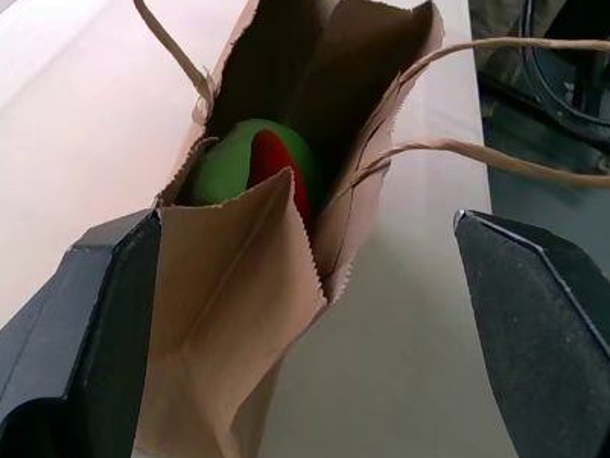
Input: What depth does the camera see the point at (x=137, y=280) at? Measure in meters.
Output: 0.081 m
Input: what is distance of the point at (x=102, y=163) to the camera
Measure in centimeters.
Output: 33.4 cm
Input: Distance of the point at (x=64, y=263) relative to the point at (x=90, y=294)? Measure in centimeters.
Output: 0.8 cm
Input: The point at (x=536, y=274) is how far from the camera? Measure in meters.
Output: 0.078 m
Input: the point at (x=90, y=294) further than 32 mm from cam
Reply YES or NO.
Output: YES
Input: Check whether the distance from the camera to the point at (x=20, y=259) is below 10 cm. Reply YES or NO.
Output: NO
